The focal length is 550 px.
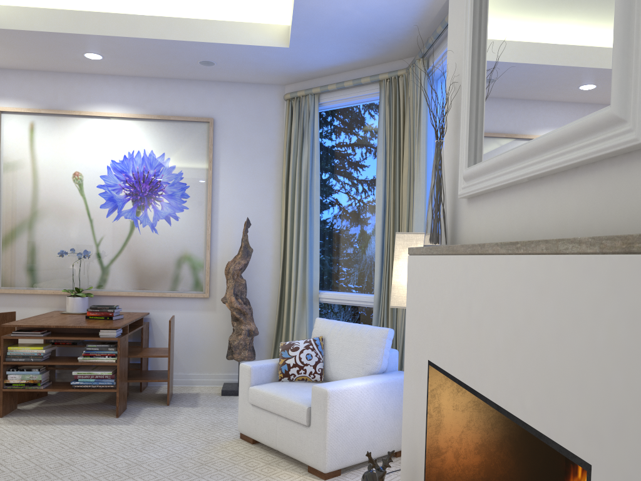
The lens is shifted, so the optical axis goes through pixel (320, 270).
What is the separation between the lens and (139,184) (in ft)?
14.7

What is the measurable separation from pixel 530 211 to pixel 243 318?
3.27 m

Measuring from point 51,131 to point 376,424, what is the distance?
3431mm

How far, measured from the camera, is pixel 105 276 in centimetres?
447

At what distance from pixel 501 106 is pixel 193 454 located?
242 cm

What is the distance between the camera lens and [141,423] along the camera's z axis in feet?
11.6

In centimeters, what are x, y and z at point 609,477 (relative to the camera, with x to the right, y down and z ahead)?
(42, 30, 81)

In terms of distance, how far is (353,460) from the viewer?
2.81 meters

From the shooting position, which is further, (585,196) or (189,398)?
(189,398)

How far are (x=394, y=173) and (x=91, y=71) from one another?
8.31ft

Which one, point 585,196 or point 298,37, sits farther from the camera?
point 298,37

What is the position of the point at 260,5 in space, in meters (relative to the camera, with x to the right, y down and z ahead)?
(-0.41, -1.79, 3.75)

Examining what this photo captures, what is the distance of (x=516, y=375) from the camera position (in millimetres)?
1114

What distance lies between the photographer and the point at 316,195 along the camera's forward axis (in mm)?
4343

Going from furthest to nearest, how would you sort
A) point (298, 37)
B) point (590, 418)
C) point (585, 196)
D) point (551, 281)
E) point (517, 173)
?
point (298, 37), point (517, 173), point (585, 196), point (551, 281), point (590, 418)

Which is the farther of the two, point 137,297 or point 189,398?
point 137,297

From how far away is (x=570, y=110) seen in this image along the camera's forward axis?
1.11 metres

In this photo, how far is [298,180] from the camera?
4.39 meters

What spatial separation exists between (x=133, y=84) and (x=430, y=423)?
3.85m

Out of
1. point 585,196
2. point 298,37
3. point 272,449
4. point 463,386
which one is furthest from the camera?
point 298,37

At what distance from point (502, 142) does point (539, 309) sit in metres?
0.57

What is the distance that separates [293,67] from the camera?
4150 mm

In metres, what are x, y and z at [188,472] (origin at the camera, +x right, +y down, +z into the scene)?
(-0.66, 1.01, 2.76)
